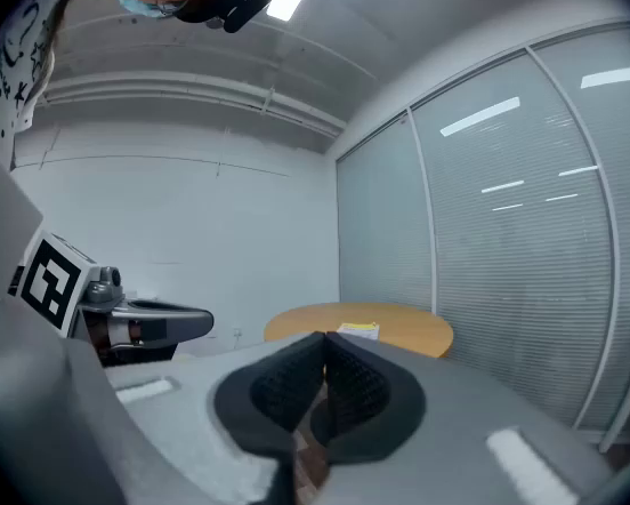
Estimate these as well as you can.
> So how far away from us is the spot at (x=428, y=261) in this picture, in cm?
109.1 cm
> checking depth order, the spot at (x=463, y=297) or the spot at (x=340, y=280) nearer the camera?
the spot at (x=463, y=297)
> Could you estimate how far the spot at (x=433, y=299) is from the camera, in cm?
102.8 cm
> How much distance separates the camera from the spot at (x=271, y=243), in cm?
191.5 cm
